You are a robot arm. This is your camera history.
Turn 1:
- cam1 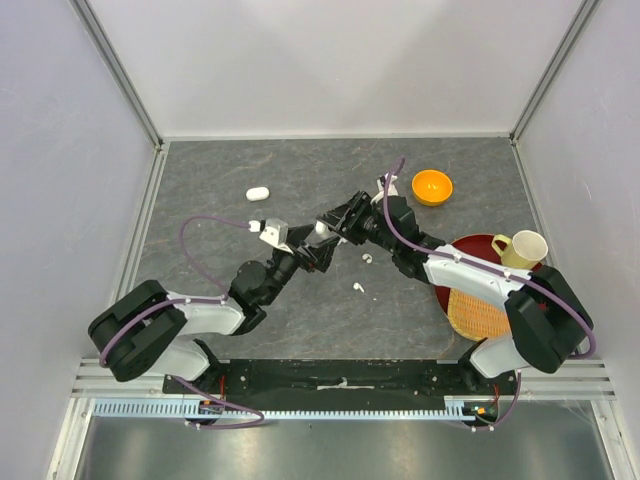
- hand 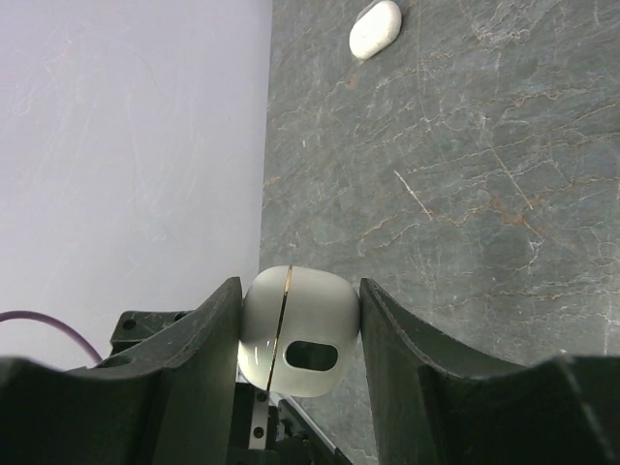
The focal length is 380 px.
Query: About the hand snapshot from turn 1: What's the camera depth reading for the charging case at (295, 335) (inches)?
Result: 5.3 inches
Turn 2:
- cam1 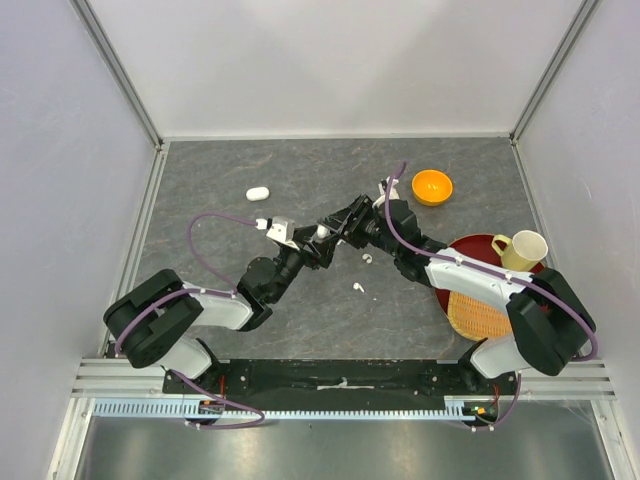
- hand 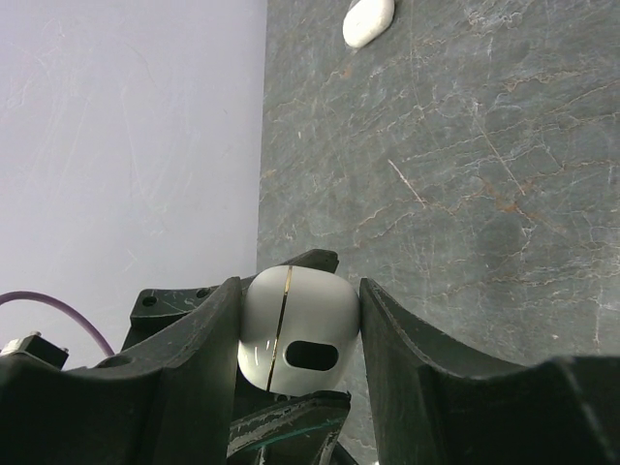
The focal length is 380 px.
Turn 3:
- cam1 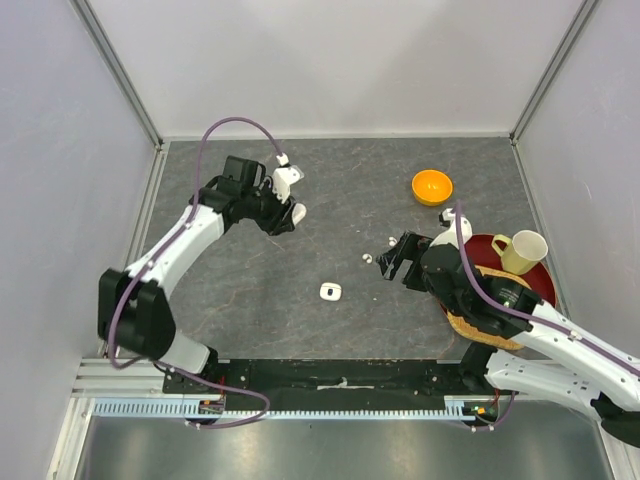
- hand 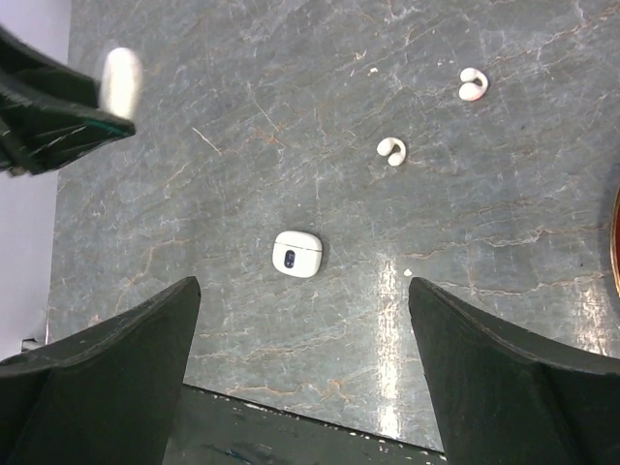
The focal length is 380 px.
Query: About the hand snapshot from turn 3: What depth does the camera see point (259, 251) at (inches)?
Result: 17.0 inches
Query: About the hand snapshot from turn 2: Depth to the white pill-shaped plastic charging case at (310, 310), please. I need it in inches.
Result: 5.3 inches
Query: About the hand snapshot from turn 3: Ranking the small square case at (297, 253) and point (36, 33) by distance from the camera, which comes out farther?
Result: Point (36, 33)
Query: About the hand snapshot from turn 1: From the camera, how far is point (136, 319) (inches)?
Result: 8.7 inches
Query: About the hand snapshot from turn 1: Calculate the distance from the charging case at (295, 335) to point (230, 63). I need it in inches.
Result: 26.5 inches
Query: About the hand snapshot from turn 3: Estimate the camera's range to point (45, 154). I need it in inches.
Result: 11.6 inches
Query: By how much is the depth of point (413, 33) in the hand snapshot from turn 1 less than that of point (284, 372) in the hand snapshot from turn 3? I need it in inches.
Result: 2.1 inches
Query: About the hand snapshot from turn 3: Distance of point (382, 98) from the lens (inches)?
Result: 14.6 inches
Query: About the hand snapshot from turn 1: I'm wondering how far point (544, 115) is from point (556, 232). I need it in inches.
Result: 3.0 inches
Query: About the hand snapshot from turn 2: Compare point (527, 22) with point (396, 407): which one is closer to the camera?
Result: Point (396, 407)
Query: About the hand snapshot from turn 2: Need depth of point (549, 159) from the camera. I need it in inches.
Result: 9.3 inches
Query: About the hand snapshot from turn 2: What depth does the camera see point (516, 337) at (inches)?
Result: 10.1 inches
